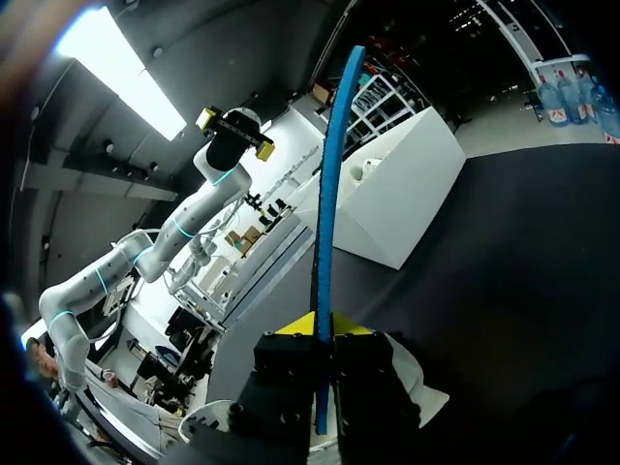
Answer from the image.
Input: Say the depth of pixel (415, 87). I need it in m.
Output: 2.187 meters
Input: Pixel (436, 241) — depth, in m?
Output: 0.279 meters
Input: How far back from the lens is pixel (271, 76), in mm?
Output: 3510 millimeters
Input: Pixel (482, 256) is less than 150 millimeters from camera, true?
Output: no
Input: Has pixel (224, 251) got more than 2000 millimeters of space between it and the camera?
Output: yes
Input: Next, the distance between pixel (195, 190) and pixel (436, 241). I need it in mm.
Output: 5022 millimeters
